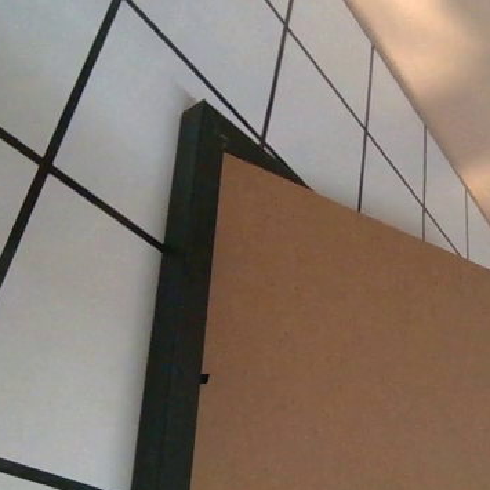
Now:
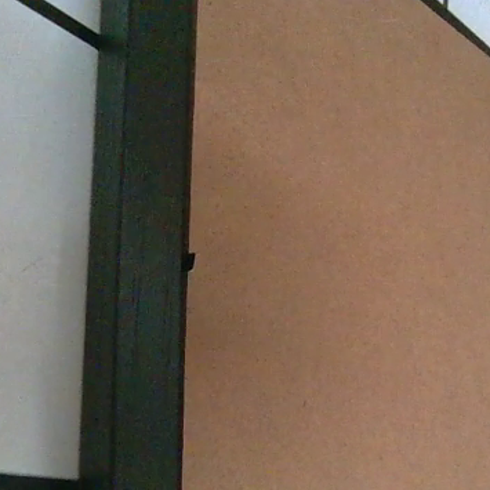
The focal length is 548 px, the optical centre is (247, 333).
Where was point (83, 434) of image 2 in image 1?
[134, 471]
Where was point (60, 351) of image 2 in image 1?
[127, 422]
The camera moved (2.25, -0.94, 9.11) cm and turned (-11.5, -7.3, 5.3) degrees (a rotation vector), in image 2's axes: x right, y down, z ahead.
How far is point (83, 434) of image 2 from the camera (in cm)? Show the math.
Match in image 1: (134, 471)
Lens distortion: small
Corrected for the turn = (134, 471) rotated by (11.5, 7.3, -5.3) degrees = (215, 363)
Disparity in x = 215 − 83 = 132 px
Pixels from centre = 215 − 247 = -32 px
Depth = (focal length × move right − pixels from centre × move ahead) / disparity = (548 × 2.25 − (-32) × 9.11) / 132 = (1233 − (-291.52)) / 132 = 1524.52 / 132 = 11.5 cm
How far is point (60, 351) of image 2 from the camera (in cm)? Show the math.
Match in image 1: (127, 422)
Lens distortion: small
Corrected for the turn = (127, 422) rotated by (11.5, 7.3, -5.3) degrees = (203, 318)
Disparity in x = 203 − 60 = 143 px
Pixels from centre = 203 − 247 = -44 px
Depth = (focal length × move right − pixels from centre × move ahead) / disparity = (548 × 2.25 − (-44) × 9.11) / 143 = (1233 − (-400.84)) / 143 = 1633.84 / 143 = 11.4 cm
